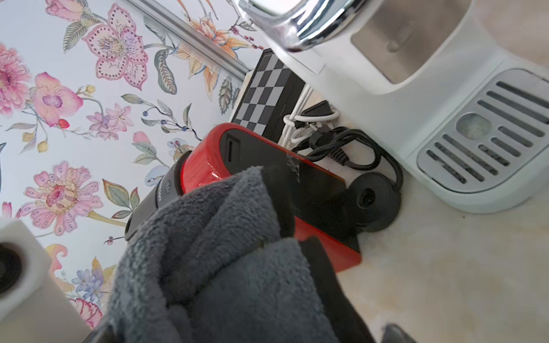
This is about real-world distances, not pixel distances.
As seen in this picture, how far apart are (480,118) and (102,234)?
2.425 feet

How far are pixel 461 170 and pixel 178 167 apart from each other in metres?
0.26

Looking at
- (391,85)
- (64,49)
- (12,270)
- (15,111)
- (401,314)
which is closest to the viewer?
(12,270)

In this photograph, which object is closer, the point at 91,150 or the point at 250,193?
the point at 250,193

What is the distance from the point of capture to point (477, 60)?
0.27 meters

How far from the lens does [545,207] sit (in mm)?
234

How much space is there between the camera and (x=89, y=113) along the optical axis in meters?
0.63

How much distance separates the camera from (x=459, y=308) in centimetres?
24.5

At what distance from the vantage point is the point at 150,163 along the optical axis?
71.9cm

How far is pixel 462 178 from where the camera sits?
267mm

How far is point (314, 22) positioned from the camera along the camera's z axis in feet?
0.44

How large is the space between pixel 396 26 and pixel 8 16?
74.1 cm

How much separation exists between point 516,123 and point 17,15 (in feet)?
2.66

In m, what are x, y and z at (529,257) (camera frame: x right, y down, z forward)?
(0.182, 0.058, 0.228)

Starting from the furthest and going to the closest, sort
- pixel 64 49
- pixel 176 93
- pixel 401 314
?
pixel 176 93 > pixel 64 49 > pixel 401 314

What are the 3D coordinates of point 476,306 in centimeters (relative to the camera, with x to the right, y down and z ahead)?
(15.3, 9.7, 23.8)

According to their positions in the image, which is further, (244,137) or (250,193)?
(244,137)

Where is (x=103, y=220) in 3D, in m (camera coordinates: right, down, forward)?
(-0.415, 0.111, 0.668)

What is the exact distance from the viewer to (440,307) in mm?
254

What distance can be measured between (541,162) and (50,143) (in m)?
0.78

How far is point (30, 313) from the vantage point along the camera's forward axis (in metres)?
0.11

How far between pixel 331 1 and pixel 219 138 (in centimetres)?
15.7

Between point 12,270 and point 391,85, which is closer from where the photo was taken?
point 12,270
